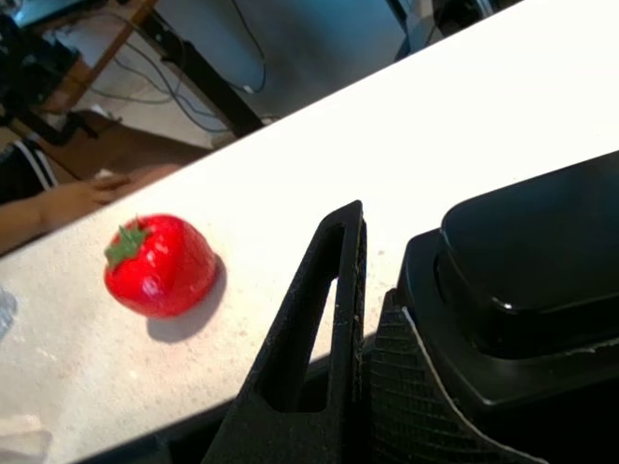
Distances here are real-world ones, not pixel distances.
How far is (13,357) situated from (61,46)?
66.3 cm

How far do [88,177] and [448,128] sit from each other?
995mm

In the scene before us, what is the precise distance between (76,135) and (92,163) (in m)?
0.07

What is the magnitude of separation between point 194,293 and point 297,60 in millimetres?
1566

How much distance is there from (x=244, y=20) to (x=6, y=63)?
913 millimetres

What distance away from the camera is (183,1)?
68.96 inches

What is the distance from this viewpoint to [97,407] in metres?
0.48

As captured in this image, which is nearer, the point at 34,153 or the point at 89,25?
the point at 89,25

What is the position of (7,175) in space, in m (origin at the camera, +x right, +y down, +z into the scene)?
(-0.591, -0.110, 1.283)

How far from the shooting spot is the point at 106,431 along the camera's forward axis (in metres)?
0.46

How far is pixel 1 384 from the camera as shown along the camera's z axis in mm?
572

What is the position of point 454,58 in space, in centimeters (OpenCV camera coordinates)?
(11.0, -13.0, 44.9)

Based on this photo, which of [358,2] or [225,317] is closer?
[225,317]

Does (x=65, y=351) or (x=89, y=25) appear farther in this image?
(x=89, y=25)

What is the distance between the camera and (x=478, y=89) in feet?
1.38

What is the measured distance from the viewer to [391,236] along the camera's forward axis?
401mm

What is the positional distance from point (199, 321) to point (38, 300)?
8.89 inches

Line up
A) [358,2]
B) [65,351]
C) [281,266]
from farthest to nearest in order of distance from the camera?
[358,2] > [65,351] > [281,266]

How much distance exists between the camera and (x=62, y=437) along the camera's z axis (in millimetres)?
485

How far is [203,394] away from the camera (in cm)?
42.3

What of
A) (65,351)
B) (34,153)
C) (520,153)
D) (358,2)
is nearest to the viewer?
(520,153)

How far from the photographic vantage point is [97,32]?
109.9 centimetres

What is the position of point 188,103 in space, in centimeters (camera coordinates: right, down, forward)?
(-32.1, -34.8, 171.8)
